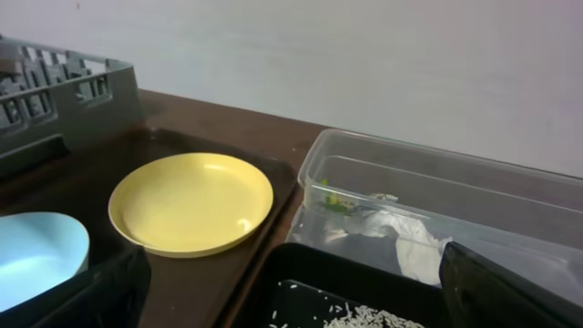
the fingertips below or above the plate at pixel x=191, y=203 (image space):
below
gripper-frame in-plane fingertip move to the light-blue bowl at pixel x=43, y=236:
left by 0.234 meters, down by 0.108 meters
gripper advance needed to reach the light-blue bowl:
0.150 meters
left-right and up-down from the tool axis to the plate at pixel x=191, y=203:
left by 0.121 meters, down by 0.125 meters
